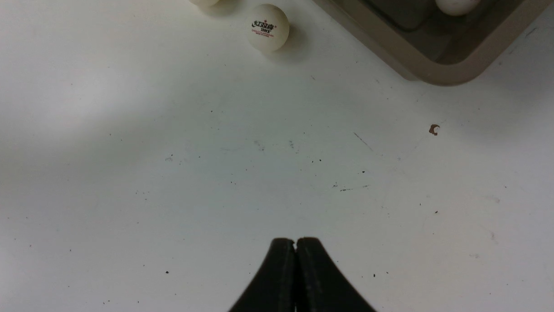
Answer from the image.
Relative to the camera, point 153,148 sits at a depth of 37.8 centimetres.
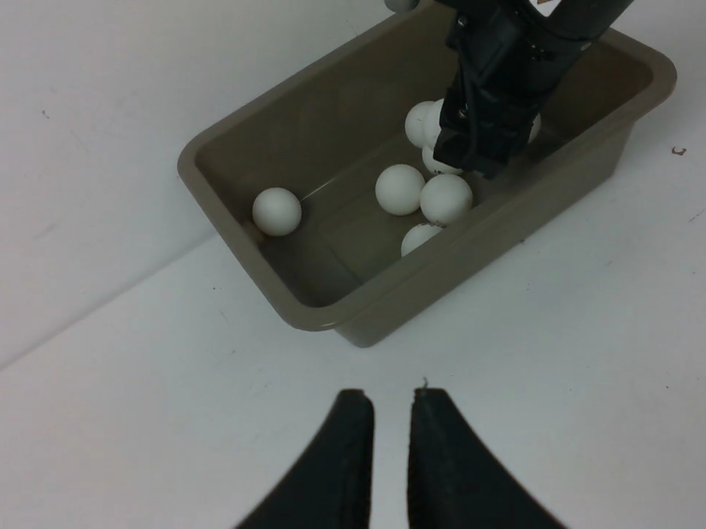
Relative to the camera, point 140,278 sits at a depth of 57.1 centimetres.
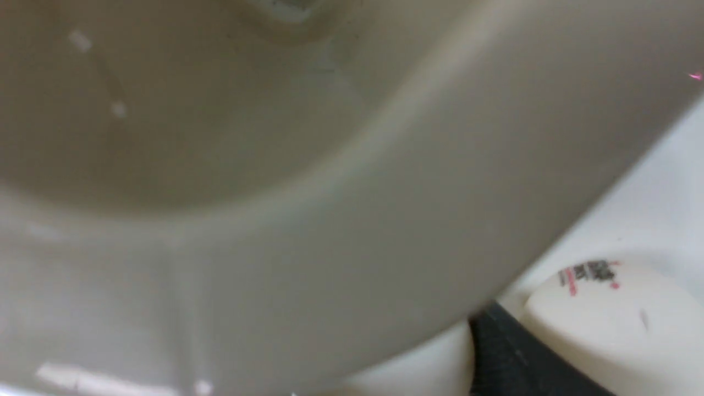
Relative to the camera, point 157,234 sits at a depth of 14.5 centimetres.
